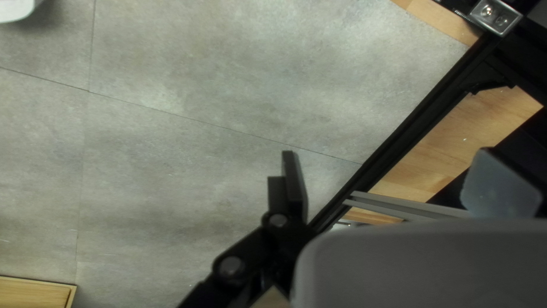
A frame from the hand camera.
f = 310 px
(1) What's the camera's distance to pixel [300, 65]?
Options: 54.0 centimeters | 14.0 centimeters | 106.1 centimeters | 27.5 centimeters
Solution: 27.5 centimeters
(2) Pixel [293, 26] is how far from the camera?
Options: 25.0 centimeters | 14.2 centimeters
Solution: 25.0 centimeters
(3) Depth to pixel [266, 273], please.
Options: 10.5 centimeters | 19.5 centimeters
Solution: 10.5 centimeters
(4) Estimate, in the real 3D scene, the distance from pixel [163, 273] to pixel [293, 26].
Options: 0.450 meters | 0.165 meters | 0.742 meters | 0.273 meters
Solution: 0.450 meters
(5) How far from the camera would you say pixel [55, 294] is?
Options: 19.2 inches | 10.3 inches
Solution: 19.2 inches
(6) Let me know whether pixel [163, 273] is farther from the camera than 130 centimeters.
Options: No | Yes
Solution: No
